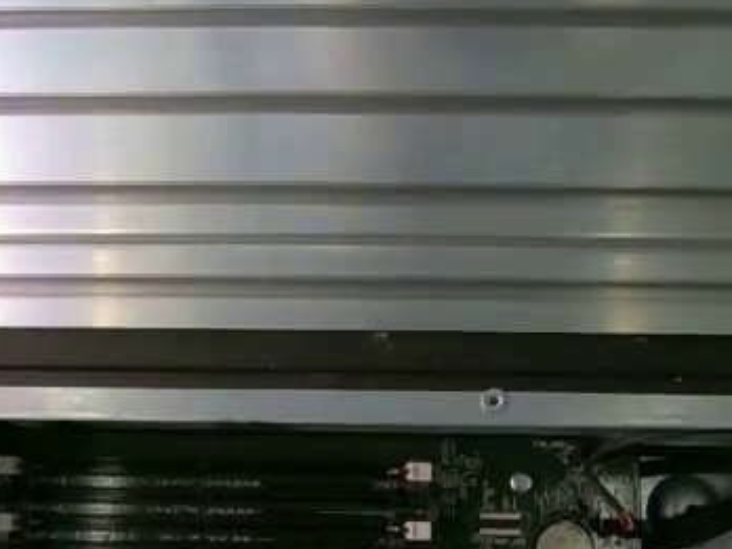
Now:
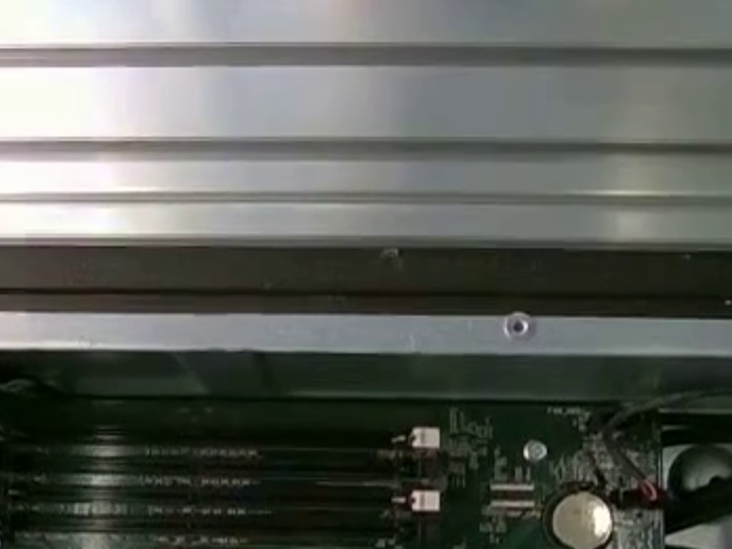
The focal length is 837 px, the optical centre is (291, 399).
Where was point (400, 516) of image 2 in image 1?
[394, 544]
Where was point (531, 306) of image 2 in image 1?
[505, 382]
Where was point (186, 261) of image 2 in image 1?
[199, 343]
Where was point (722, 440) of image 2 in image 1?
[697, 470]
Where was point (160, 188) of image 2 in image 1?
[169, 230]
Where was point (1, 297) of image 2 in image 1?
[36, 374]
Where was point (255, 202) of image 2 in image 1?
[258, 244]
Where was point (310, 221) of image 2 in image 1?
[310, 262]
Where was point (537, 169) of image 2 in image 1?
[525, 212]
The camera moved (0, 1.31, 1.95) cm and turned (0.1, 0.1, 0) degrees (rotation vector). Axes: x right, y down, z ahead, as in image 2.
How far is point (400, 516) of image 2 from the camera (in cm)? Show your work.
Same point in image 1: (394, 544)
Lens distortion: small
Corrected for the turn = (394, 544) rotated by (-0.1, -0.1, 0) degrees = (393, 545)
Shift in y = 545 - 516 = 29 px
Pixels from centre = 545 - 399 = 146 px
Depth = (focal length × move down - pixels from centre × move ahead) / shift = (837 × 1.31 - 146 × 1.95) / 29 = (1096.47 - 284.7) / 29 = 811.77 / 29 = 28.0 cm
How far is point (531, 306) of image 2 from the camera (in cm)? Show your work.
Same point in image 1: (505, 382)
Lens distortion: small
Corrected for the turn = (505, 382) rotated by (-0.1, -0.1, 0) degrees = (503, 383)
Shift in y = 383 - 306 = 77 px
Pixels from centre = 383 - 399 = -16 px
Depth = (focal length × move down - pixels from centre × move ahead) / shift = (837 × 1.31 - (-16) × 1.95) / 77 = (1096.47 - (-31.2)) / 77 = 1127.67 / 77 = 14.6 cm
